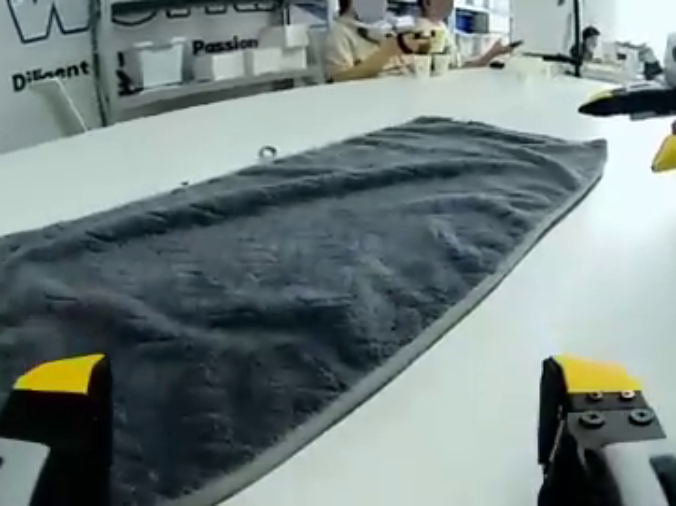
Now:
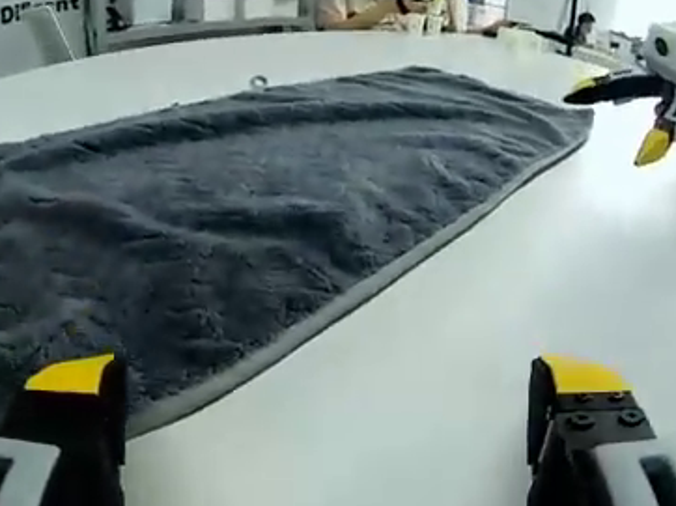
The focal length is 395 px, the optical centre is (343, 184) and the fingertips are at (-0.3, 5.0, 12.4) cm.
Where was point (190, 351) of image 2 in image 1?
[204, 453]
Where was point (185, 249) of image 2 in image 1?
[197, 351]
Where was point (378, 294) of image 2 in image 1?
[385, 386]
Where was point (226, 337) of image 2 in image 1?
[237, 439]
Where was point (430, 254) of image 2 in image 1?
[439, 337]
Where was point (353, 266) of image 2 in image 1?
[360, 360]
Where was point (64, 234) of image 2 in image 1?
[80, 334]
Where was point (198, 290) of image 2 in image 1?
[211, 393]
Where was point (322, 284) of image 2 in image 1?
[328, 383]
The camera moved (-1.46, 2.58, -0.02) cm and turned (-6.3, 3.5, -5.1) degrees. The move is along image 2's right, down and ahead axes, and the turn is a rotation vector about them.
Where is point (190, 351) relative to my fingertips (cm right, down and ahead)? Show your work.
Match in image 1: (204, 453)
Lens distortion: too large to triangulate
Depth ≈ 13.2 cm
Right of the camera ≈ -5.8 cm
Down from the camera ≈ 6.3 cm
Offset = (right, down, depth) - fingertips = (-5.8, 6.3, 13.2) - (-0.3, 5.0, 12.4) = (-5.5, 1.3, 0.8) cm
Would the fingertips close on that exact spot? no
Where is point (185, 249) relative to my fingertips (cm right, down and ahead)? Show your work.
Match in image 1: (197, 351)
Lens distortion: too large to triangulate
Depth ≈ 18.3 cm
Right of the camera ≈ -7.8 cm
Down from the camera ≈ 3.2 cm
Offset = (right, down, depth) - fingertips = (-7.8, 3.2, 18.3) - (-0.3, 5.0, 12.4) = (-7.5, -1.8, 5.9) cm
Would the fingertips close on that exact spot? no
